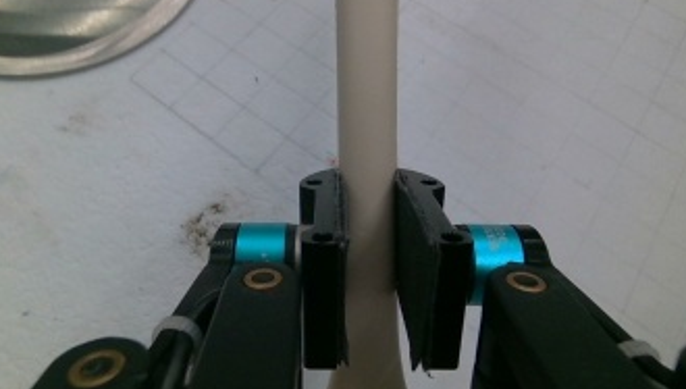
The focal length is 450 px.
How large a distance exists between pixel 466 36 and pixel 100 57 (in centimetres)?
16.7

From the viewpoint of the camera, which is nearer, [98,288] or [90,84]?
[98,288]

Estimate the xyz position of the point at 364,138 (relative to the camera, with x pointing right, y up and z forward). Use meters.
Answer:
(0.004, 0.012, 0.096)

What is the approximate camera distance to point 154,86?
0.189m

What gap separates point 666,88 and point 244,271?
23.0 cm

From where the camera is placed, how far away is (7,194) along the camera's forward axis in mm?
166

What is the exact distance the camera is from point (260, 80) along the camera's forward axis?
0.642 ft

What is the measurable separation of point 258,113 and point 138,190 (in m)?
0.057

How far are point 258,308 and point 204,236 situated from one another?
0.112 metres

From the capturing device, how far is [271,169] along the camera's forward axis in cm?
18.0

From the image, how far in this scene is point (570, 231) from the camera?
0.600ft

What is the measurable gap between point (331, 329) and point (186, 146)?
127 millimetres

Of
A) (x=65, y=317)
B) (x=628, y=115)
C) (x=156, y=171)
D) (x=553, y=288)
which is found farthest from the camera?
(x=628, y=115)

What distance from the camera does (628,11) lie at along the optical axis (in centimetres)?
23.3

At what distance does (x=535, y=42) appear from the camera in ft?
0.716

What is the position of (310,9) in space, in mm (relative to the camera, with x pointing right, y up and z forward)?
(-16, 88, 213)

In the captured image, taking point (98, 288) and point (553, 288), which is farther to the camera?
point (98, 288)

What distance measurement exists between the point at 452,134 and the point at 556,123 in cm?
4.8

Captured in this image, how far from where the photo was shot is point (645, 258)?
0.597 ft

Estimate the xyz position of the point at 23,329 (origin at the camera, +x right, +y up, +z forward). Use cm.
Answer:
(-10.9, -4.6, 14.9)

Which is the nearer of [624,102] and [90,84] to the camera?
[90,84]

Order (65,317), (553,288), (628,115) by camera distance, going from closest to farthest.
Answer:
(553,288)
(65,317)
(628,115)

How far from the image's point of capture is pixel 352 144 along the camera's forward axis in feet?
0.316
